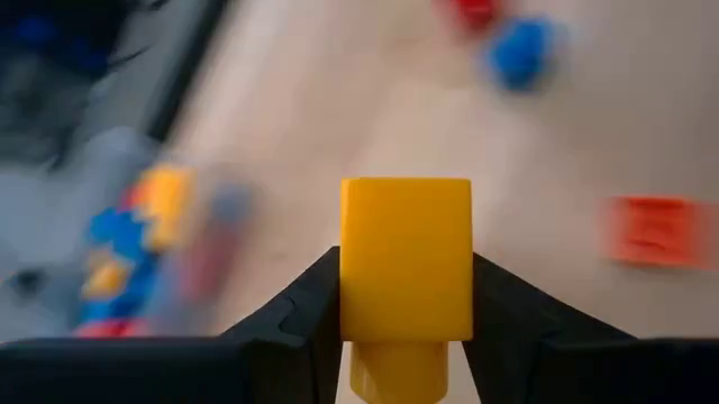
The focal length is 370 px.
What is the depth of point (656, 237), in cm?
16.8
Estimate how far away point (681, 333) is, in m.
0.17
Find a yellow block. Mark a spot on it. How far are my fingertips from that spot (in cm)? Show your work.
Where the fingertips would meet: pixel (396, 269), depth ~ 11.0 cm
Yellow block: pixel (406, 248), depth ~ 8.3 cm
Ahead = object depth - fingertip depth = 8.3 - 11.0 = -2.7 cm
Right of the fingertips ~ 0.0 cm
Down from the fingertips ~ -0.9 cm
Straight-line distance = sqrt(ahead**2 + right**2 + down**2) = sqrt((-2.7)**2 + 0.0**2 + (-0.9)**2) = 2.8 cm
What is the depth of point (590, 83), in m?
0.21
